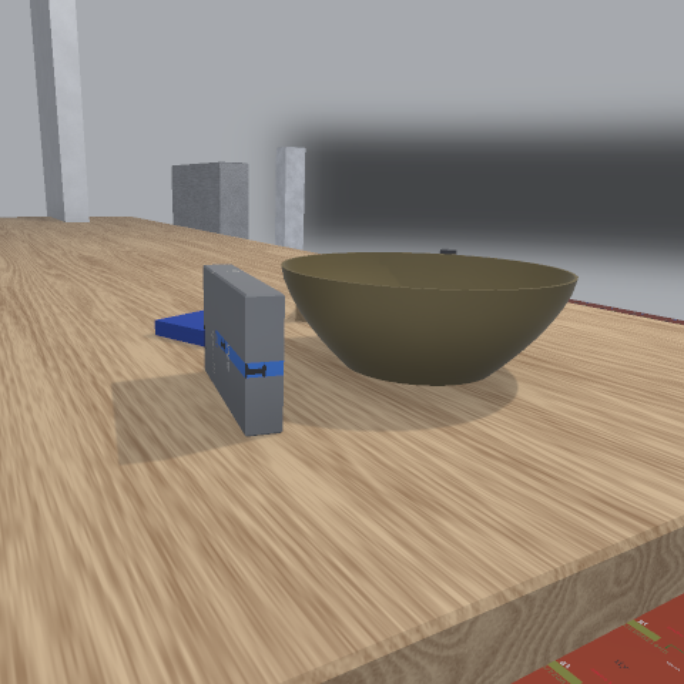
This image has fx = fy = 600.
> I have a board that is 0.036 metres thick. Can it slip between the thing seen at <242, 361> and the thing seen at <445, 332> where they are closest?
nope
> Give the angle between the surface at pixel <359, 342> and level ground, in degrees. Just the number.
53
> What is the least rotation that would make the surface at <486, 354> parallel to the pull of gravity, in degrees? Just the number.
38
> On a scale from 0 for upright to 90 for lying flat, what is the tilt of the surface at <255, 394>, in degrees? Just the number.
0
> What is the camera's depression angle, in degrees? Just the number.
14
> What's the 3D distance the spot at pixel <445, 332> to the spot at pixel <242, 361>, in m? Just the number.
0.093
